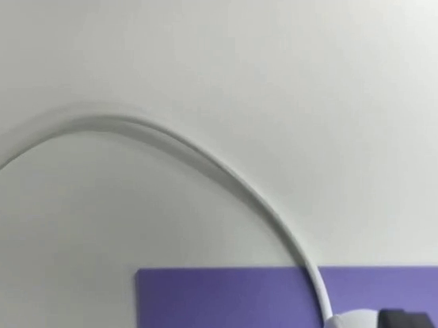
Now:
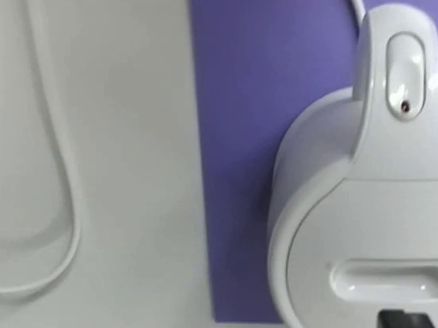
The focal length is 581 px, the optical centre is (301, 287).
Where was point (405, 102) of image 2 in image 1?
out of view
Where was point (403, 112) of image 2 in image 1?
out of view
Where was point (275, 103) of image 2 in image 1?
out of view
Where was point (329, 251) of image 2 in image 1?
out of view
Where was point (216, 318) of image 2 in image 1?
out of view
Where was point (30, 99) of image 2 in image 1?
out of view
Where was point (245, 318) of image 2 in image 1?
out of view
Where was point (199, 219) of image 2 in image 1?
out of view
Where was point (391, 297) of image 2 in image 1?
out of view
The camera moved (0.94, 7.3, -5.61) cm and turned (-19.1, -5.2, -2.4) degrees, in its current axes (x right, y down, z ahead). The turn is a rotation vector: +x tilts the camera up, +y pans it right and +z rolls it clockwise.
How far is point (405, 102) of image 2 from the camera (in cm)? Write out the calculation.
Match in image 1: out of view, so can't triangulate
Depth ≈ 24.6 cm
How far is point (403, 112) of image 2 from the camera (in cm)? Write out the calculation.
Match in image 1: out of view, so can't triangulate
Depth ≈ 24.6 cm
